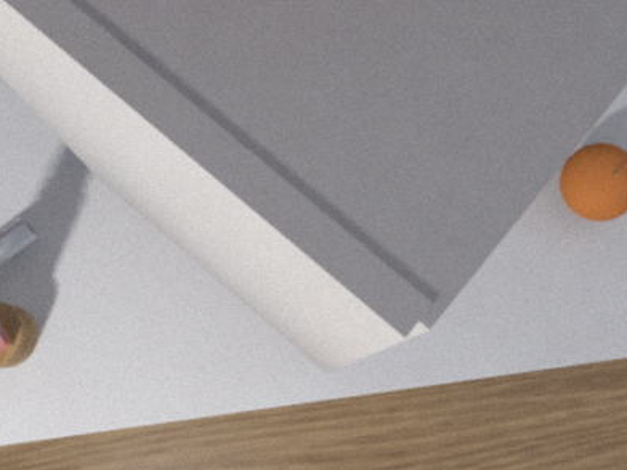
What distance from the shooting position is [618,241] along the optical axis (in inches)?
32.51

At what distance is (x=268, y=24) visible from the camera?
0.228 m

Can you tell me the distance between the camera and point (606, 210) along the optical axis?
0.776 meters

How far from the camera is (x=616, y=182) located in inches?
30.12

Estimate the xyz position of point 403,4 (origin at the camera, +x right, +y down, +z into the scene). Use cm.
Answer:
(2.5, -6.4, 22.9)

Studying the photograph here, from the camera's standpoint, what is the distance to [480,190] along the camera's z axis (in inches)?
8.69

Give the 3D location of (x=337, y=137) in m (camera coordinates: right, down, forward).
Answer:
(0.007, -0.026, 0.222)

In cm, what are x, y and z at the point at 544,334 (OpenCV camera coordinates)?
(22.3, 9.5, 80.9)

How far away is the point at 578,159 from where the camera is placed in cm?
78.3

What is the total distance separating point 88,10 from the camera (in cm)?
22.7

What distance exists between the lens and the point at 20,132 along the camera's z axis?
2.737ft

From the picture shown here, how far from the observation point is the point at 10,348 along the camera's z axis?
750mm
